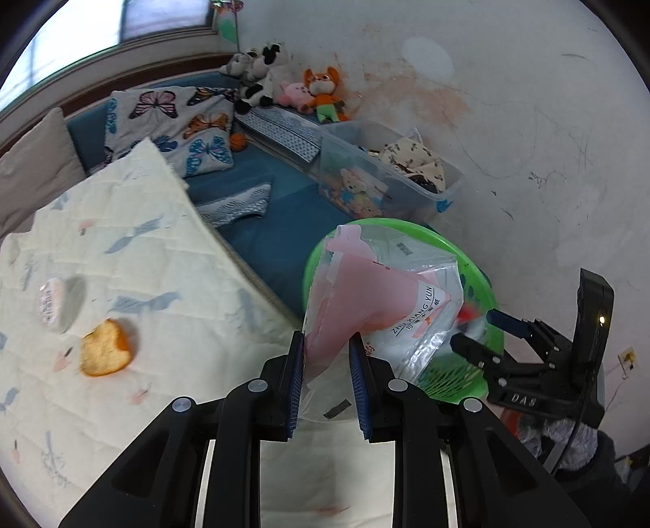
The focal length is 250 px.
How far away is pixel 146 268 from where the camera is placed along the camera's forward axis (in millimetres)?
227

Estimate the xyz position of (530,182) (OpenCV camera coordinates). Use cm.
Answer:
(65.5, -29.8, 55.1)

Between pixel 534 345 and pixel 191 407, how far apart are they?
0.29 m

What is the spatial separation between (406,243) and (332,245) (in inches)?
2.06

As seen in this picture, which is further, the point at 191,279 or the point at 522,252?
the point at 522,252

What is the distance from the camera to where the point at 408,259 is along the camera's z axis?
0.459 ft

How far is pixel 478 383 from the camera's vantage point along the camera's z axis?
0.716ft

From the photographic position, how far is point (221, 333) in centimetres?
20.8

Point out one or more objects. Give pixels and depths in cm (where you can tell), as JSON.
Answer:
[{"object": "green mesh basket", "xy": [382, 223]}, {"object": "small round tub", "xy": [55, 303]}, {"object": "white quilt", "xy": [142, 264], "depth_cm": 22.8}]

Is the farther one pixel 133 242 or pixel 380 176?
pixel 380 176

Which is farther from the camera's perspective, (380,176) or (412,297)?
(380,176)

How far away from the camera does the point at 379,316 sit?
12.4 centimetres

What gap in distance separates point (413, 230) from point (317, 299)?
0.28m

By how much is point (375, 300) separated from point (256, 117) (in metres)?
1.14

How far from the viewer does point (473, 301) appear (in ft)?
1.06

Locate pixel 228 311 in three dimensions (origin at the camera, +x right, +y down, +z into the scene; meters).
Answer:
(-0.090, 0.033, 0.221)

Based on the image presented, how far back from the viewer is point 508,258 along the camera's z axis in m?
0.73

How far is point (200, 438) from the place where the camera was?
2.39 inches
